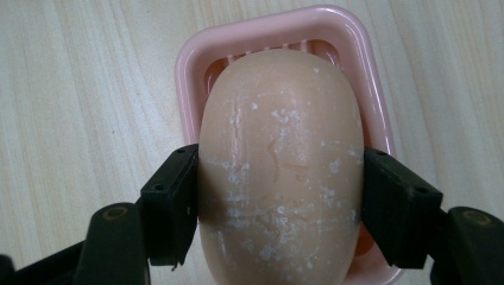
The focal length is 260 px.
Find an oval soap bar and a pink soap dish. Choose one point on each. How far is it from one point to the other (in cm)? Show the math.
Oval soap bar: pixel (281, 177), depth ≈ 7.0 cm
Pink soap dish: pixel (319, 30), depth ≈ 11.0 cm
Difference in the image plane ≈ 6.1 cm
Depth difference = 11.0 - 7.0 = 4.0 cm
Total distance = sqrt(difference in the image plane^2 + depth difference^2) = sqrt(6.1^2 + 4.0^2) = 7.3 cm
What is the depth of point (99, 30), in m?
0.148
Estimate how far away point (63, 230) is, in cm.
14.6
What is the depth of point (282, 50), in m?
0.083
